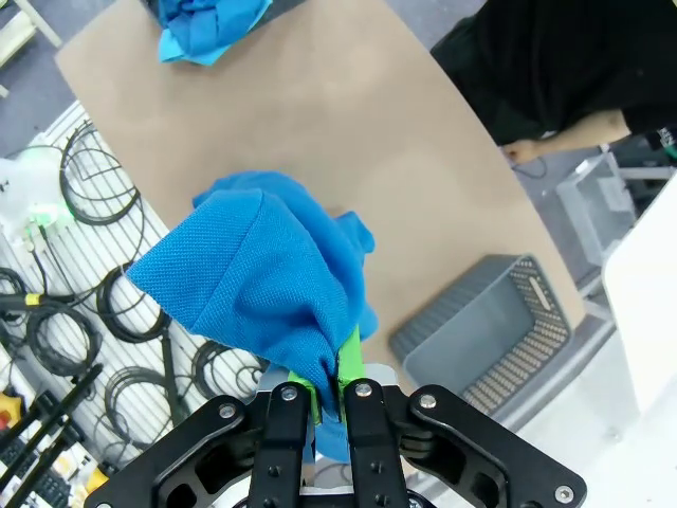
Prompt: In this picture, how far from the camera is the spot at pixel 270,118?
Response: 63.9 cm

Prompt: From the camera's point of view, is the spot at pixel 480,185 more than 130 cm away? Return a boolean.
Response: false

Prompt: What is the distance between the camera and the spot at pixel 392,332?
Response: 71.4 cm

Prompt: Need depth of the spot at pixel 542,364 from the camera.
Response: 65.0 cm

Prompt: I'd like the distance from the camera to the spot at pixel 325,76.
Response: 64.4 cm

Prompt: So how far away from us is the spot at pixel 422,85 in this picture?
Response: 67.0 cm

